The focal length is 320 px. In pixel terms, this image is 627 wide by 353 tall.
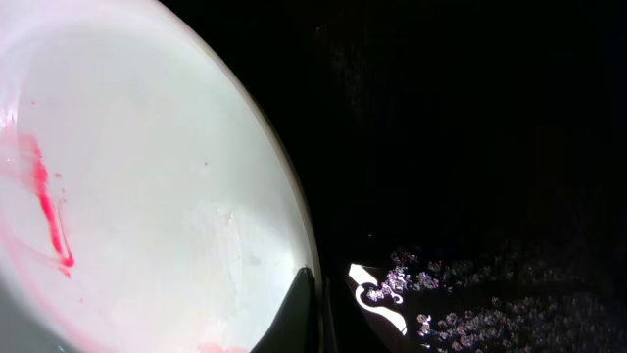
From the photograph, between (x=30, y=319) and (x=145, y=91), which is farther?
(x=30, y=319)

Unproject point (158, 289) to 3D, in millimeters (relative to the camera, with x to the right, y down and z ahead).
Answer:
(-63, 48, 131)

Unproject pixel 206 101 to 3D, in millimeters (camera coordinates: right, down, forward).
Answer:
(-35, -25, 106)

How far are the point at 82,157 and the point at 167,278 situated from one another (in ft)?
0.19

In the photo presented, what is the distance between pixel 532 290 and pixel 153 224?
0.436 ft

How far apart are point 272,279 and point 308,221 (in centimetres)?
2.6

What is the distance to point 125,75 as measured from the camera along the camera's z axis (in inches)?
4.34

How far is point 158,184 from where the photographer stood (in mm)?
119

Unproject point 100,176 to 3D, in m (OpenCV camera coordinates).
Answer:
(-0.084, 0.000, 0.126)

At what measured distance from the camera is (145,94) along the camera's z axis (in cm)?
11.0

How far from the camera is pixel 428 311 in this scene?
104mm

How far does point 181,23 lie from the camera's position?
101 mm

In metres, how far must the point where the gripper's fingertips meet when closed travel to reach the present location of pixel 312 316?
0.03

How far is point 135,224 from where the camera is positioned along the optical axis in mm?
127

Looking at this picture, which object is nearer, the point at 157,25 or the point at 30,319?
the point at 157,25

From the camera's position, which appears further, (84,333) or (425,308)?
(84,333)

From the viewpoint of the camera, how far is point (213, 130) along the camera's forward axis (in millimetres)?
108

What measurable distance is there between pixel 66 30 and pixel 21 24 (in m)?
0.02

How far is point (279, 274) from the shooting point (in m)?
0.11

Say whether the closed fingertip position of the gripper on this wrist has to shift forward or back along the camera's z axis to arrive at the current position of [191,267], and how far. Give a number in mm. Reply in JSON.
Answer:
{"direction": "forward", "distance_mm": 29}

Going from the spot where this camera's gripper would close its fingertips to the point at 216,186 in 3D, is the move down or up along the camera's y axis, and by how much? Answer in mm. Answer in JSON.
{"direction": "up", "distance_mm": 31}

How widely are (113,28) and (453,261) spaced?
0.434 feet

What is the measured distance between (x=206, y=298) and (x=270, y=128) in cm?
7.3

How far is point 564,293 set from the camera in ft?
0.30

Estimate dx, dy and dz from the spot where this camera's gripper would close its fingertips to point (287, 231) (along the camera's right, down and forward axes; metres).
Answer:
(-0.008, -0.015, 0.014)
